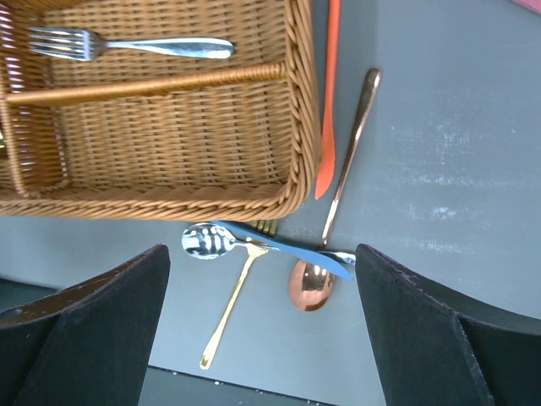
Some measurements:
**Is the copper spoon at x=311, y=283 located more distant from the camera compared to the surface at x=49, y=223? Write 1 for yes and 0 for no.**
0

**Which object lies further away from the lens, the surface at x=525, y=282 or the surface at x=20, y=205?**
surface at x=20, y=205

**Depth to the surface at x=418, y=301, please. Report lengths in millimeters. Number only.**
88

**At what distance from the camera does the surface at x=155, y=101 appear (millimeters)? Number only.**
305

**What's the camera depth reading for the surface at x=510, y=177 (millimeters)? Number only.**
245

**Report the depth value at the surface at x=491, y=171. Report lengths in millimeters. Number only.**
248

